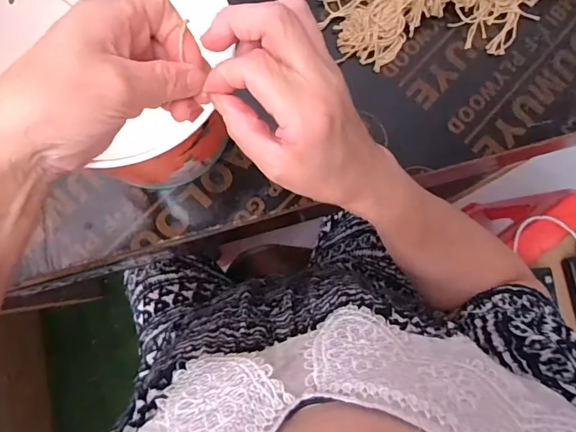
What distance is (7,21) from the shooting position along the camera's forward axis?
301 millimetres

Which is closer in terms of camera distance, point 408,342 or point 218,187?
point 408,342

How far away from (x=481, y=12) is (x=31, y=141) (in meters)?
0.415

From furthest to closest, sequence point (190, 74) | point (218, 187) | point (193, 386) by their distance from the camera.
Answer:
point (218, 187)
point (193, 386)
point (190, 74)

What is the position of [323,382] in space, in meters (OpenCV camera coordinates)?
(0.022, 0.100, 0.273)

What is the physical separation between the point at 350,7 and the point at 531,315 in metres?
0.318

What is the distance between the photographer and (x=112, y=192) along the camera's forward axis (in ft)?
1.329

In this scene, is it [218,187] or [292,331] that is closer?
[292,331]

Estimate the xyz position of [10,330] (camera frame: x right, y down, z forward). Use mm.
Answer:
(-625, 256, 1034)

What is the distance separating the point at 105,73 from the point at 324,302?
0.229m

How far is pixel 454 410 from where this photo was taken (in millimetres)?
247

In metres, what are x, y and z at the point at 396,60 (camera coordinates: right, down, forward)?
(0.106, -0.153, 0.430)

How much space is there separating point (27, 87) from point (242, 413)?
0.661 ft

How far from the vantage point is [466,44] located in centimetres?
43.5

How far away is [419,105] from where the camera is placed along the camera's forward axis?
0.426 metres

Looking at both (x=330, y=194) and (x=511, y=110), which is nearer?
(x=330, y=194)

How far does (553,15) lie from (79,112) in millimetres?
457

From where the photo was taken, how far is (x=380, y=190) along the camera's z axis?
11.33 inches

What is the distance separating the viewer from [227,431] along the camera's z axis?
246 mm

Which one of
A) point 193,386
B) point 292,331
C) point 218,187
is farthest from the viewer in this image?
point 218,187

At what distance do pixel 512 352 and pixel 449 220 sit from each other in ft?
0.343

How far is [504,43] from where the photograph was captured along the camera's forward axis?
1.424 ft

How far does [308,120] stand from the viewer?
0.235 meters
